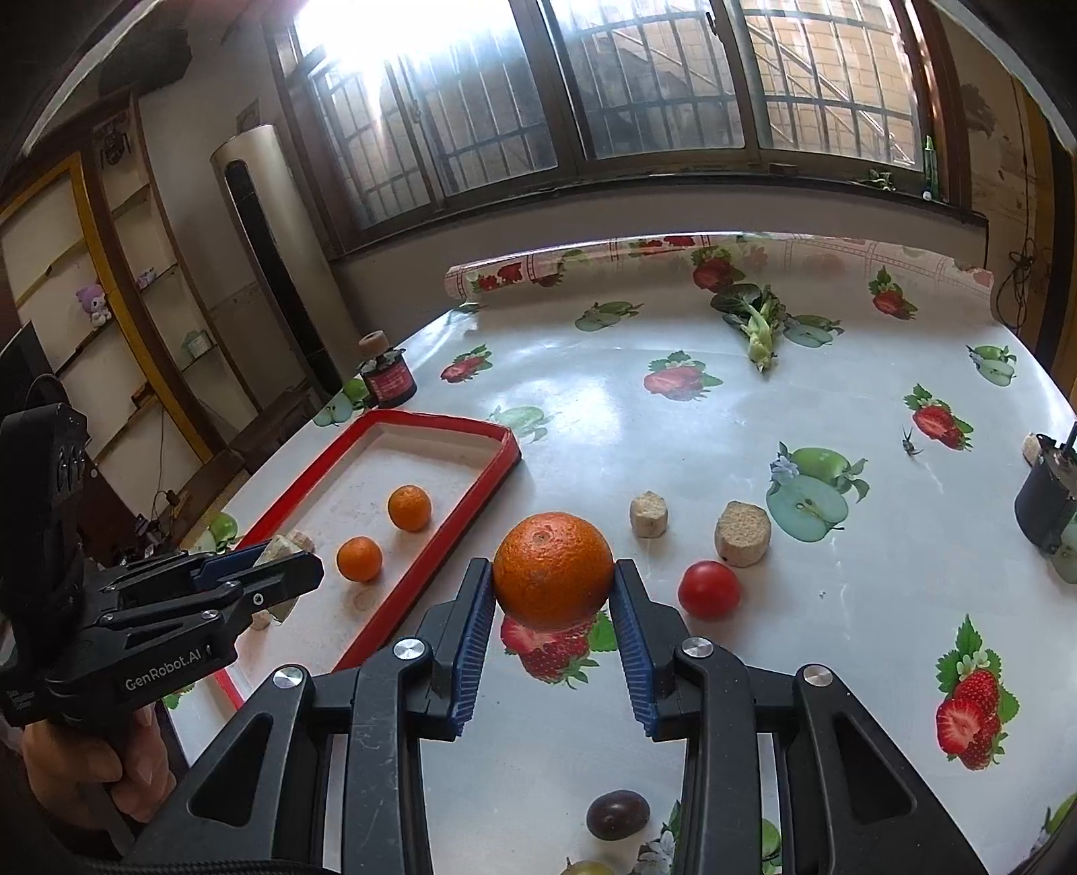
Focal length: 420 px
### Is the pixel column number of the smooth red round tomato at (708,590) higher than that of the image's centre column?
Yes

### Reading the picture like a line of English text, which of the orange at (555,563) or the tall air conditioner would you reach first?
The tall air conditioner

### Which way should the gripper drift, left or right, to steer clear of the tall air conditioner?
Right

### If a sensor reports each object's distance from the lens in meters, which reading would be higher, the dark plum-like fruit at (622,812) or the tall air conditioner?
The tall air conditioner

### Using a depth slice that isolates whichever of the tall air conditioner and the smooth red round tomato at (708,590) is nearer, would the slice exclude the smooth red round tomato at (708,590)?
No

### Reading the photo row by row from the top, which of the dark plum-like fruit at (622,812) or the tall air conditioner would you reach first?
The tall air conditioner

